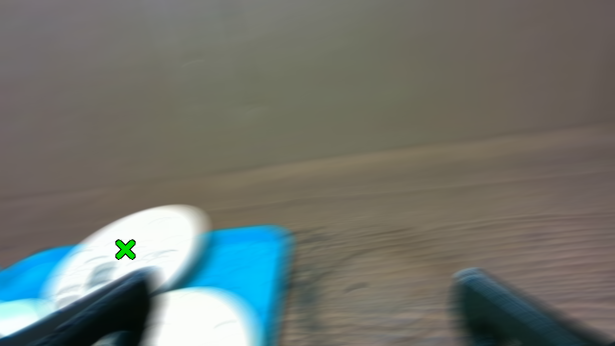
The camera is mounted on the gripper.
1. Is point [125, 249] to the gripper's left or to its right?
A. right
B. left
B. left
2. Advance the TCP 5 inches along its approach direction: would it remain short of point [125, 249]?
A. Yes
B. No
A. Yes
